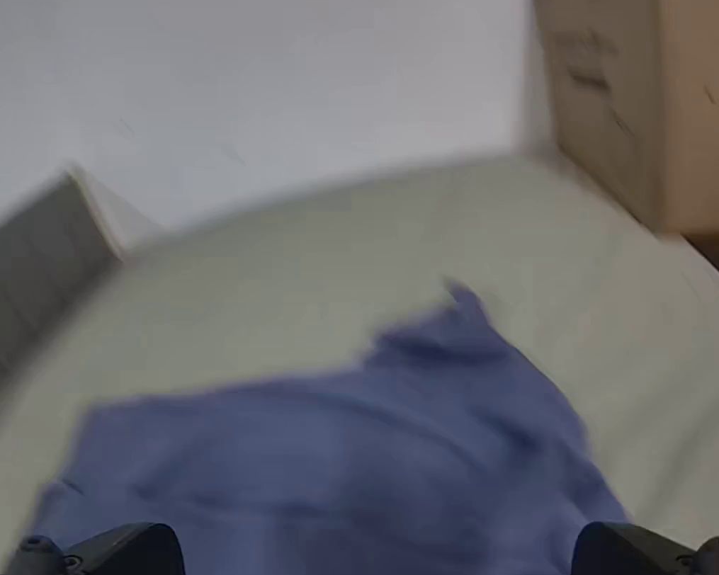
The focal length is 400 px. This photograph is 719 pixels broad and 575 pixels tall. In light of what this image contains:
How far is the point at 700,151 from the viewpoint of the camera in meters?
0.44

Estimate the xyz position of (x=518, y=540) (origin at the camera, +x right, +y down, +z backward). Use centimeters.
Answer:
(10.9, 16.8, -22.0)

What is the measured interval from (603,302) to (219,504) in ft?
1.63

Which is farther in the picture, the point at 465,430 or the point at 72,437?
the point at 72,437

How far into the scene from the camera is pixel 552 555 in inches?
8.42

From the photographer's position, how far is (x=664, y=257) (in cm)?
48.7

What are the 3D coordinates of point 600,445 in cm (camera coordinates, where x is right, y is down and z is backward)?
(20.9, 13.1, -28.7)

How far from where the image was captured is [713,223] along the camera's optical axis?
0.49 m

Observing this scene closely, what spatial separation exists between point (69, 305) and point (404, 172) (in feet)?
3.61

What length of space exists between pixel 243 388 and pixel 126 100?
1.11 metres

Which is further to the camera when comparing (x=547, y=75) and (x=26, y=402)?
(x=547, y=75)

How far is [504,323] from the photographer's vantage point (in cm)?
46.0

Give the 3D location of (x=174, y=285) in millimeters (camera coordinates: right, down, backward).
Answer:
(-445, -14, -911)

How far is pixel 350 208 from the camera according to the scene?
3.186 ft

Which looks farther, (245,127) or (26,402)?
(245,127)

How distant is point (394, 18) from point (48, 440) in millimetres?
1203

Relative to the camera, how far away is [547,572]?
209 millimetres

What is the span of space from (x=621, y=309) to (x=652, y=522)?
0.28 meters

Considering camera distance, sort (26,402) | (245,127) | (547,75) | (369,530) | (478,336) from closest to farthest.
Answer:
(369,530), (478,336), (26,402), (547,75), (245,127)

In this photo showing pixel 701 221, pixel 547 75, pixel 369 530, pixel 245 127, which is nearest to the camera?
pixel 369 530

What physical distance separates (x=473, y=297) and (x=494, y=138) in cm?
73.9

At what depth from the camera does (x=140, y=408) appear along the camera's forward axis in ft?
1.67

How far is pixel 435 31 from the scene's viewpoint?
92.1 cm
